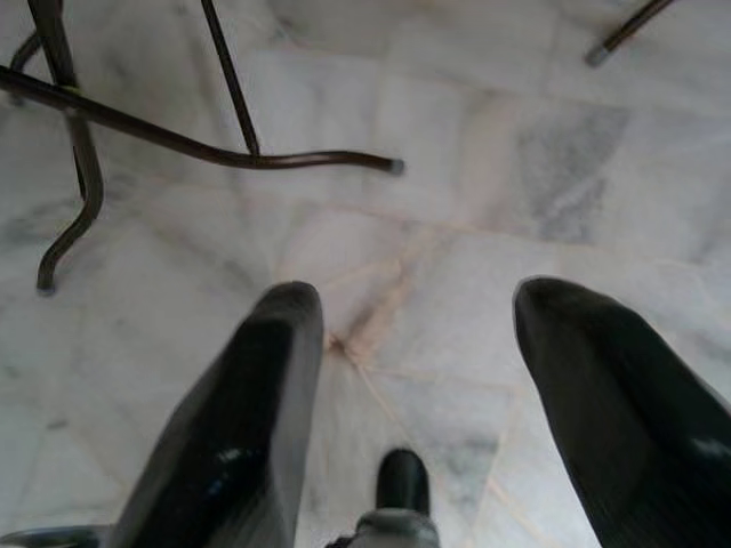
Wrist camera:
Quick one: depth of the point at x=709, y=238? ~68 centimeters
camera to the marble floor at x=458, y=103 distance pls ~82 centimeters
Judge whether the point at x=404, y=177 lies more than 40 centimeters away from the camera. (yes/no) Yes
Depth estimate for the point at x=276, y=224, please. ~79 centimeters
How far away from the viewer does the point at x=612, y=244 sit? ~69 centimeters
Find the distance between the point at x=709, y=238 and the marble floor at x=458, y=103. ~45 centimeters
